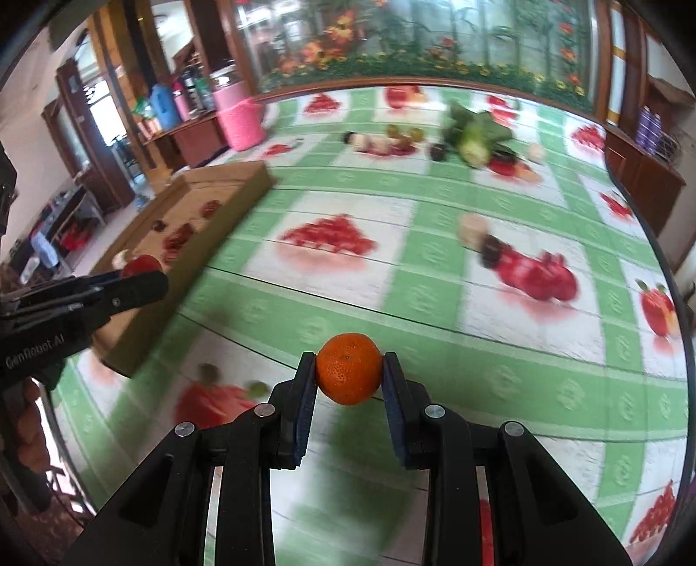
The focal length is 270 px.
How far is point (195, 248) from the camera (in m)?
0.237
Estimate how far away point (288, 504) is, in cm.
11.7
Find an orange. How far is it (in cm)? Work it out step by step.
Position in the image: (349, 362)
Edge pixels: (349, 332), (349, 405)
Apparent size = 405 - 332 = 73 px
Physical size: about 3.1 cm
Distance = focal length * physical size / apparent size = 270 * 3.1 / 73 = 11.5 cm
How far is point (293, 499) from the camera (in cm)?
11.9
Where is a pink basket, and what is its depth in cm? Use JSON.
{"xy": [240, 122], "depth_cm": 41.3}
